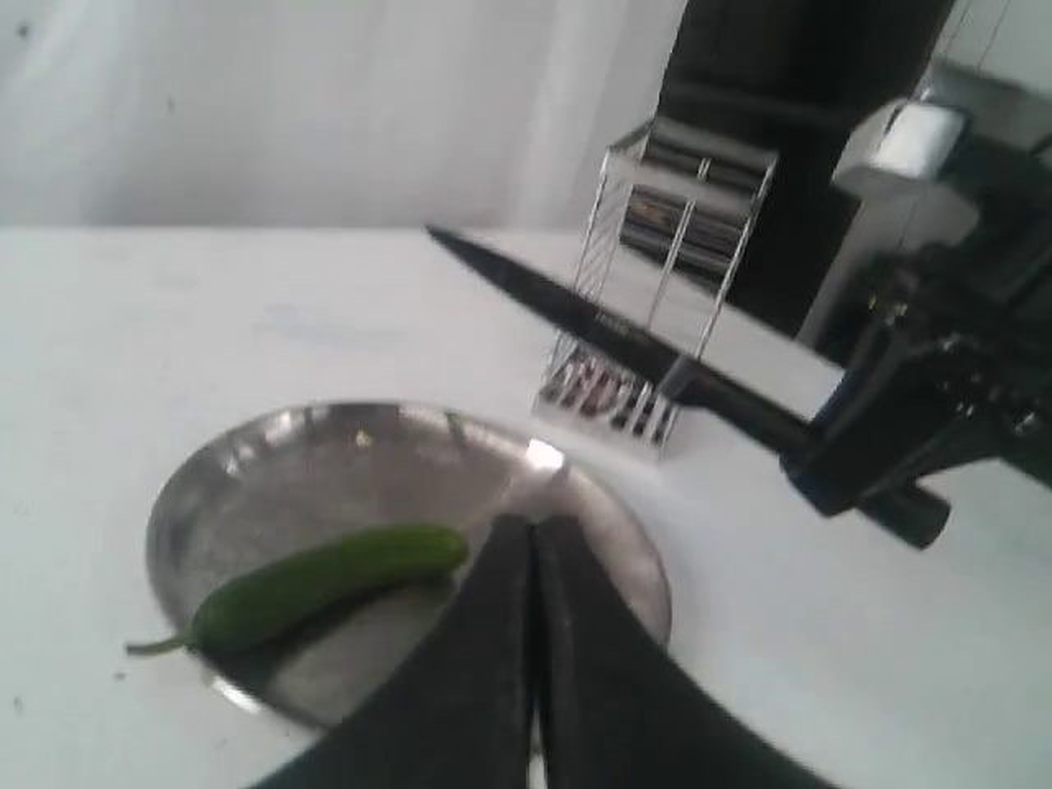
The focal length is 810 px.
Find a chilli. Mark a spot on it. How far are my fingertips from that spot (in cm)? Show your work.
Where the fingertips would meet: pixel (534, 573), depth ≈ 12.0 cm
Chilli: pixel (321, 581), depth ≈ 36.1 cm
Forward = object depth − fingertip depth = 36.1 − 12.0 = 24.1 cm
Right of the fingertips ≈ -9.1 cm
Down from the fingertips ≈ 6.7 cm
Total distance = √(forward² + right² + down²) = √(24.1² + (-9.1)² + 6.7²) = 26.6 cm
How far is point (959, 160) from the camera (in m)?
0.269
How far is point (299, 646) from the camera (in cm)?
34.5
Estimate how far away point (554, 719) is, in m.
0.071
